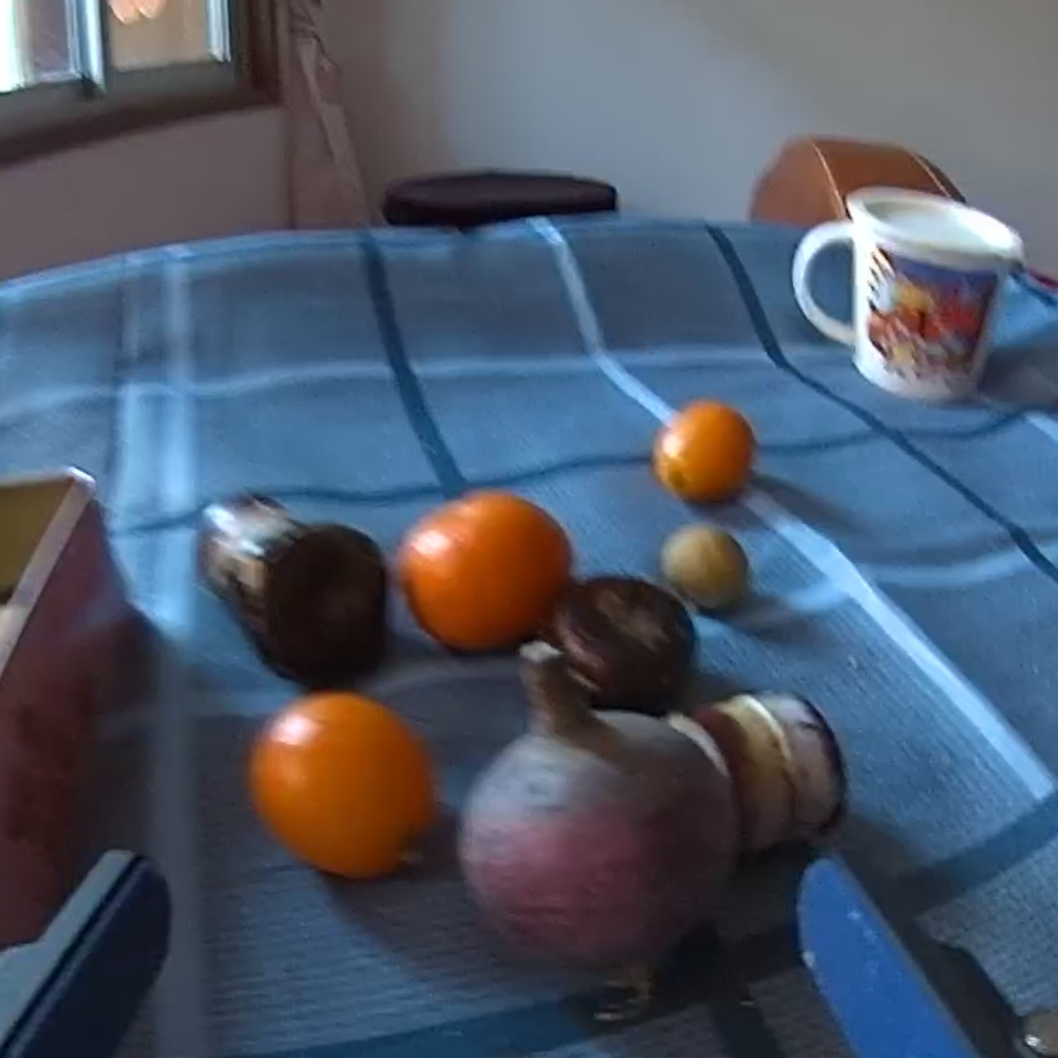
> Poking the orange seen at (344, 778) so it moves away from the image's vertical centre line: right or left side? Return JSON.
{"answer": "right"}
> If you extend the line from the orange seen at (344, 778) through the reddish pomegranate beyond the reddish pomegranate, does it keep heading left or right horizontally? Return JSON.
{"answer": "right"}
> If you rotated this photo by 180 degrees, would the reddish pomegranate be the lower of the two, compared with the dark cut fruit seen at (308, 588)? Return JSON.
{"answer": "no"}
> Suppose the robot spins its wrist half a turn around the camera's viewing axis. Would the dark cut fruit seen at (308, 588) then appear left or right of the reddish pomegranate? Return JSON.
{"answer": "right"}
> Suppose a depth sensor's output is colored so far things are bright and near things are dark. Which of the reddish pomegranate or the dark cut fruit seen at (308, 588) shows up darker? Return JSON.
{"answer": "the reddish pomegranate"}
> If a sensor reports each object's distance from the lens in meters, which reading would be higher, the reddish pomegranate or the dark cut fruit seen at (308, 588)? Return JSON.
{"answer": "the dark cut fruit"}
